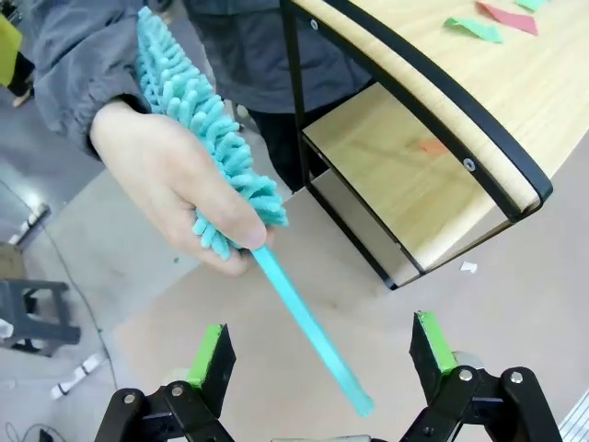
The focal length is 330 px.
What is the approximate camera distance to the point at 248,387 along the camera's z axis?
1.437ft

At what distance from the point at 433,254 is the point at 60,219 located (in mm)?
1982

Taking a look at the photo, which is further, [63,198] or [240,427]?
[63,198]

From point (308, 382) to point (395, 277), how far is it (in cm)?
19.4

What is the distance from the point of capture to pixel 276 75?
500 mm

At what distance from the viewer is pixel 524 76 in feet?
0.516

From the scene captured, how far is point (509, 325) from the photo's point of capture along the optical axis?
425mm

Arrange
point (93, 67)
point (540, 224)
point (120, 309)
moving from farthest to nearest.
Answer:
point (120, 309) > point (540, 224) > point (93, 67)

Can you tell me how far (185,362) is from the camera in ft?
1.493

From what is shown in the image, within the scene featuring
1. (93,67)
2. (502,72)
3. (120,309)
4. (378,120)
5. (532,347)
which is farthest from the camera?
(120,309)

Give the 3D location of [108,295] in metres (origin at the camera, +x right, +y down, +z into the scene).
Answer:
(-0.932, 0.340, 1.448)

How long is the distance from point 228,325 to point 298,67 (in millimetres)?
359

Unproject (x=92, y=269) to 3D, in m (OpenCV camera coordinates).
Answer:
(-1.056, 0.222, 1.496)

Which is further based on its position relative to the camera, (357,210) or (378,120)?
(357,210)

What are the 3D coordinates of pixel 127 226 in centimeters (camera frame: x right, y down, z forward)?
(-85.4, 0.3, 154.1)

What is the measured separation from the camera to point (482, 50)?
16.5cm

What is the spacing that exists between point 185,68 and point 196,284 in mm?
359

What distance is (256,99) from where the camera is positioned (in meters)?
0.561

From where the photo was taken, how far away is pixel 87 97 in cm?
18.6

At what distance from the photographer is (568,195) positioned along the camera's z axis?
1.546 feet

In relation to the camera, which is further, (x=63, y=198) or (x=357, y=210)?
(x=63, y=198)

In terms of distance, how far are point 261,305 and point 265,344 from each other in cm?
5.8

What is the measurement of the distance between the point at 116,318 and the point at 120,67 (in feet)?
5.033
